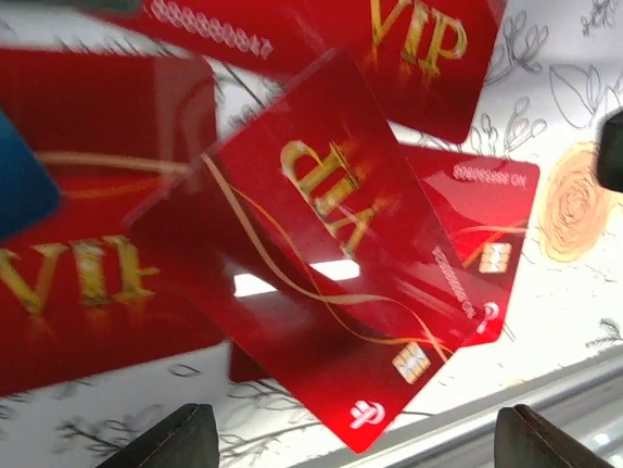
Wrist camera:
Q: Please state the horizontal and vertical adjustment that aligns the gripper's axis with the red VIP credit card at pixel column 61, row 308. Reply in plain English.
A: To face the red VIP credit card at pixel column 61, row 308 head-on, the hand should translate 50 millimeters to the left and 31 millimeters up.
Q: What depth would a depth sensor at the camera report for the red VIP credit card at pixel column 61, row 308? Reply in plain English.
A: The red VIP credit card at pixel column 61, row 308 has a depth from the camera of 78 millimeters.
